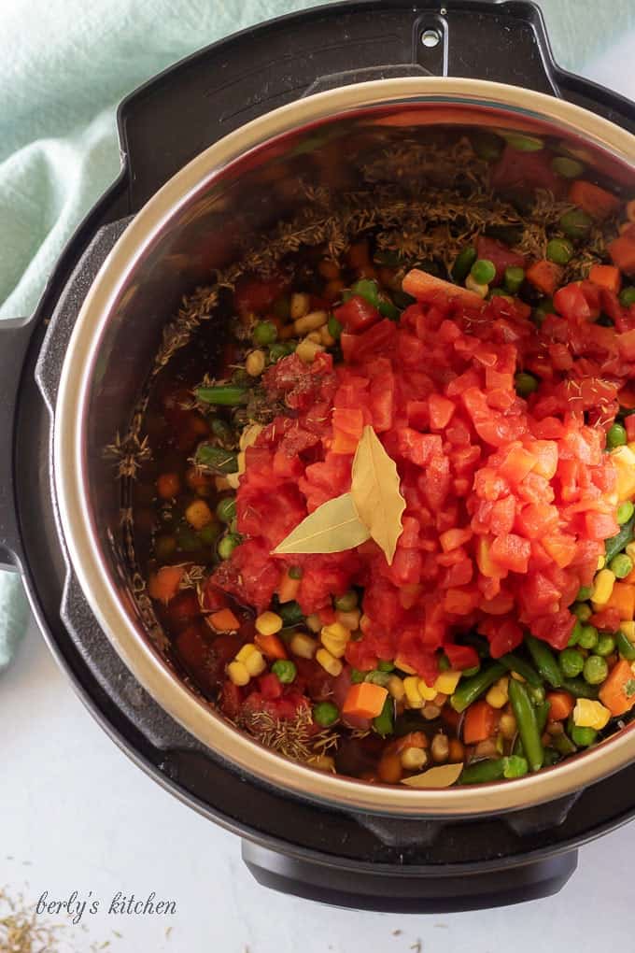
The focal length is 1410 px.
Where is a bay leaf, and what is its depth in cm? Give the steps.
Position in the image: (377, 491)
Edge pixels: (364, 427), (391, 564)
Size in pixels = sqrt((391 - 364)**2 + (564 - 427)**2) = 140 px
Real size ~ 5.0 cm
Depth = focal length * real size / size in pixels = 1410 * 5.0 / 140 = 50.4 cm
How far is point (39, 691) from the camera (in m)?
0.581
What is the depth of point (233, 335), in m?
0.563
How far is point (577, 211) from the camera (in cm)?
53.9
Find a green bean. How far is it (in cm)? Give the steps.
Position in the image: (527, 723)
Edge pixels: (515, 678), (539, 770)
Size in pixels = sqrt((539 - 515)**2 + (770 - 678)**2) = 95 px
Real size ~ 3.5 cm
Depth = focal length * real size / size in pixels = 1410 * 3.5 / 95 = 51.9 cm
